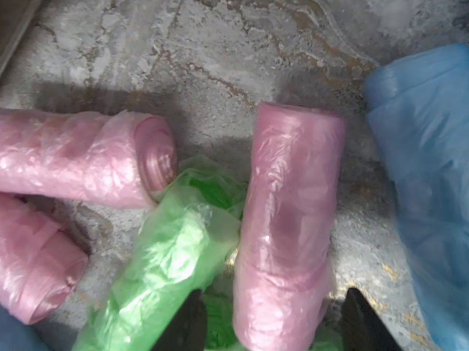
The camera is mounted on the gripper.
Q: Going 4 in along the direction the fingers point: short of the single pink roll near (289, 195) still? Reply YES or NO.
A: NO
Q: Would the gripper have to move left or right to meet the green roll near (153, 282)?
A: Left
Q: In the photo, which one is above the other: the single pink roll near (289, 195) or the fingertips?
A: The single pink roll near (289, 195)
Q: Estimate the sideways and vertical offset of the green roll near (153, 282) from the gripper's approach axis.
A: 2.1 in to the left / 1.1 in down
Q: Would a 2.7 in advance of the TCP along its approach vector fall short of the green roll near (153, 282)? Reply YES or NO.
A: NO
